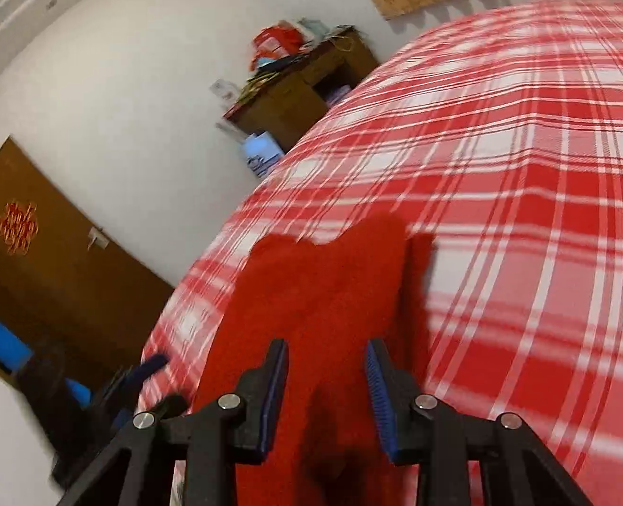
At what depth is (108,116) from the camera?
4.758ft

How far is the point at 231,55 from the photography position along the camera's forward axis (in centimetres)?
184.4

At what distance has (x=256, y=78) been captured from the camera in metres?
1.575

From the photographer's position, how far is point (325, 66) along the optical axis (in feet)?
5.715

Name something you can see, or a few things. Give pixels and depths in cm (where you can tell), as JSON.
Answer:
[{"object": "brown door", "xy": [38, 267]}, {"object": "garment", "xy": [322, 305], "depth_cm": 18.8}]

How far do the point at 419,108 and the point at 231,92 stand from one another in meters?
1.799

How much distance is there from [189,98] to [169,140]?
1.166ft

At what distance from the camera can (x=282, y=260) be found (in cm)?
26.6

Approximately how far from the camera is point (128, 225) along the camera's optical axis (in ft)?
5.367

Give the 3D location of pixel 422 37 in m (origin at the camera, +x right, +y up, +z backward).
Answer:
(0.416, 0.852, -0.836)

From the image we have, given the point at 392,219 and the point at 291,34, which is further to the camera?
the point at 291,34

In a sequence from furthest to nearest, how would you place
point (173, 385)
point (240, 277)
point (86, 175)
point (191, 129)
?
point (191, 129), point (86, 175), point (173, 385), point (240, 277)

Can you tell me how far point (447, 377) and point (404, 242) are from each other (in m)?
0.089

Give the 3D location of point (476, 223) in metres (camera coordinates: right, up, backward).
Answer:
(0.130, 0.025, -0.203)

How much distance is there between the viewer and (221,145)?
1956 millimetres

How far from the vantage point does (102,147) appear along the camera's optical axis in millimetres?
1461

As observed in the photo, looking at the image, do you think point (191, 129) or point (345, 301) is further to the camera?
point (191, 129)

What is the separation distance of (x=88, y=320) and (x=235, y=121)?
1702mm
